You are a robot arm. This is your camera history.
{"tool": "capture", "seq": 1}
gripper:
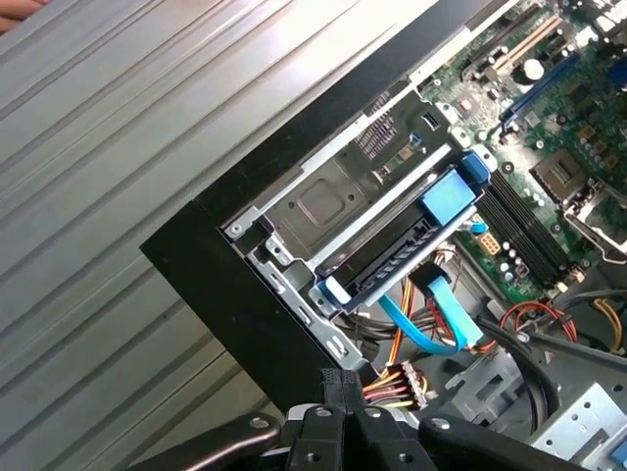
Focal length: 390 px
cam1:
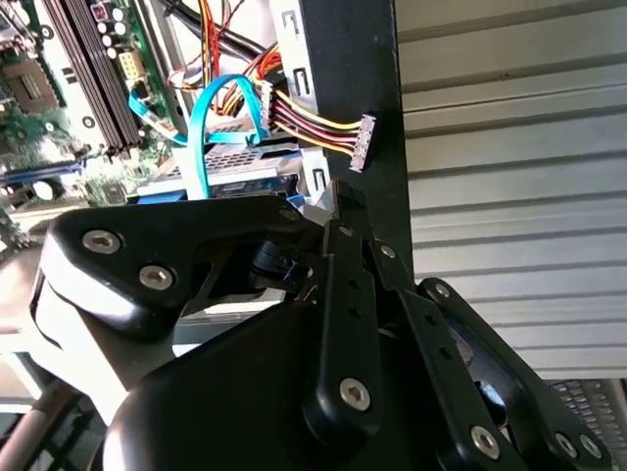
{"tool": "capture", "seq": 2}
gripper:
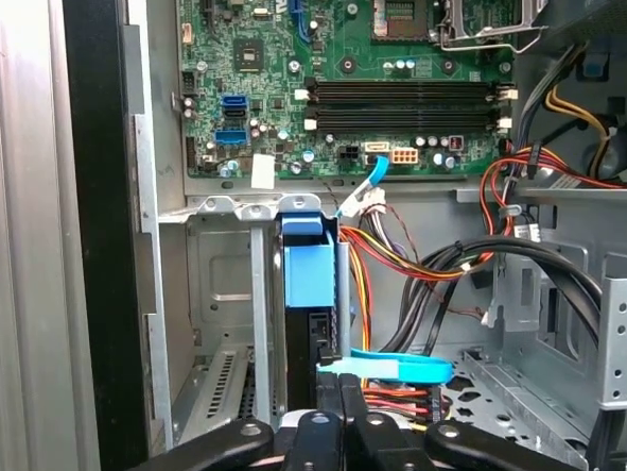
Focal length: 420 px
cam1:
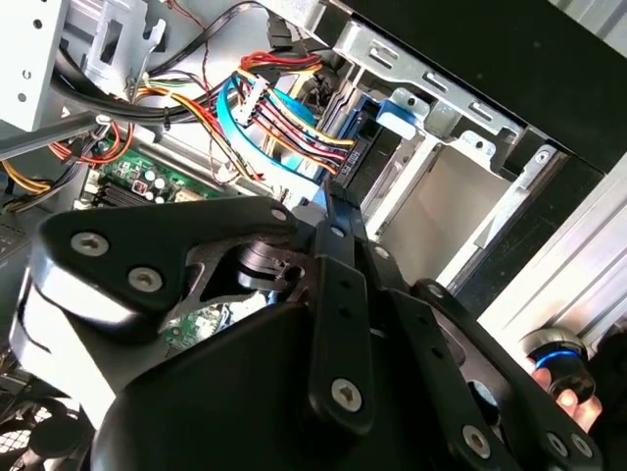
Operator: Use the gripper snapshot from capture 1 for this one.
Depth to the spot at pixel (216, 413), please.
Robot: 0.369 m.
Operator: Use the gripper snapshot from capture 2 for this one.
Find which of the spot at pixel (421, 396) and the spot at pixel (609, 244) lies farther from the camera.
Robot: The spot at pixel (609, 244).
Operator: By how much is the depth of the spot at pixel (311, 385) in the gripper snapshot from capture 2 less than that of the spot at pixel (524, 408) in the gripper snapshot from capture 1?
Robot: 0.154 m.
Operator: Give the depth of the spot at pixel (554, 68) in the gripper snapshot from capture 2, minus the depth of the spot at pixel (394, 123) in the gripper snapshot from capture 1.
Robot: 0.042 m.
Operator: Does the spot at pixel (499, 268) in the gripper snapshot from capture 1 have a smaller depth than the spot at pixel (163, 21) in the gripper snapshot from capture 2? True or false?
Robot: False.
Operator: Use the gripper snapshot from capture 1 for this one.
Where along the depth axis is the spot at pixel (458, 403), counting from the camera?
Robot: 0.322 m.
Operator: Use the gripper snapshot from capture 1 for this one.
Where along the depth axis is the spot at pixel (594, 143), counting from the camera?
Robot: 0.384 m.
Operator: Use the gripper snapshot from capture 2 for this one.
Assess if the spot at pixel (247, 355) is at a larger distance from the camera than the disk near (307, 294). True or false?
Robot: True.
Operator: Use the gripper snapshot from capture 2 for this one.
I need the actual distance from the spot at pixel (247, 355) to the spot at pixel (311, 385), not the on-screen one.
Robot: 0.146 m.
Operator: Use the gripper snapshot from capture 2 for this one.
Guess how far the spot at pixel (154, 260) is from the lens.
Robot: 0.169 m.
